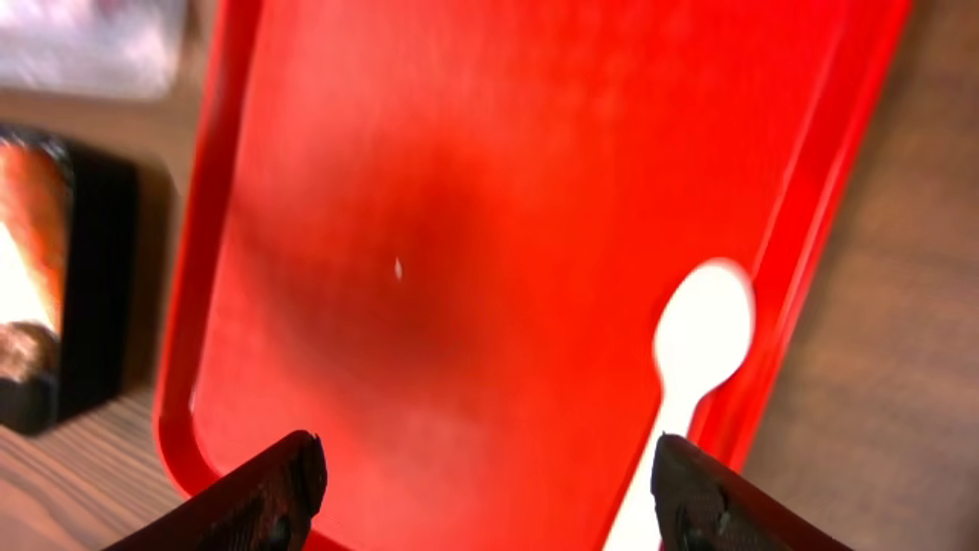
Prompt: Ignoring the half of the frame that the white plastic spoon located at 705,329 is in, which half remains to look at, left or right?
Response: left

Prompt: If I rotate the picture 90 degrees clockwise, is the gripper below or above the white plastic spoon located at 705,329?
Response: above

